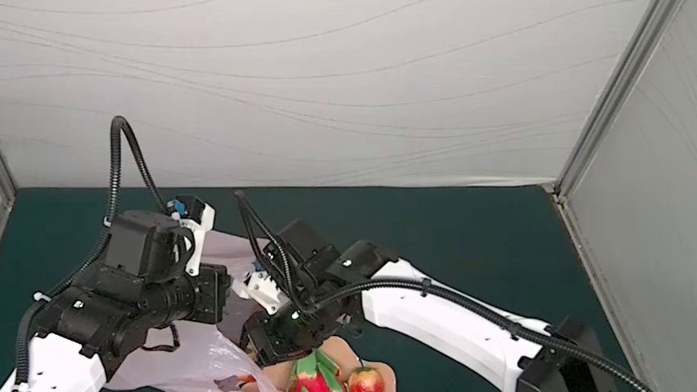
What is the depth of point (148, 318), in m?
0.568
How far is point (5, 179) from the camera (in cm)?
122.4
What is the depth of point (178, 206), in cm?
67.7
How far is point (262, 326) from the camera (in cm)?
74.9
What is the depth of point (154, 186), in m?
0.678
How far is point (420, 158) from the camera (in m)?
1.215
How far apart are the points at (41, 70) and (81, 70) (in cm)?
6.9
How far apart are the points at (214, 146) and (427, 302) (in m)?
0.722
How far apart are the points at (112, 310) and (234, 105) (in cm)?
66.5
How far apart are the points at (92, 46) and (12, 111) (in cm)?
23.2
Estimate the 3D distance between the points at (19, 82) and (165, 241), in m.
0.666
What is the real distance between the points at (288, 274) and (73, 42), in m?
0.612
